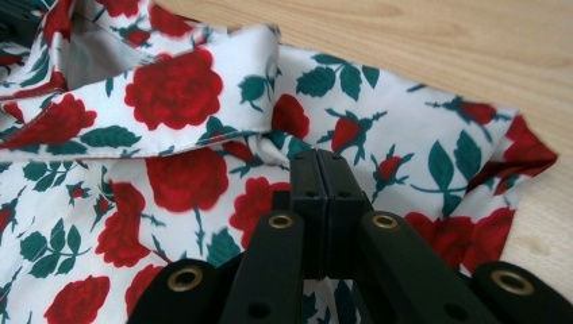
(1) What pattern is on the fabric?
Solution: Red roses with green leaves
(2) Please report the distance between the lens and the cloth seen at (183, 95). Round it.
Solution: Approx. 11 cm.
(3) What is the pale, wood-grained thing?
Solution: A wooden surface, like a tabletop
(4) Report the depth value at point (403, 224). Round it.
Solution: Approx. 7 cm.
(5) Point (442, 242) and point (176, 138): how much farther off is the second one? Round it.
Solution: Approx. 2 cm.
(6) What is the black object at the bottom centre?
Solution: A robot gripper
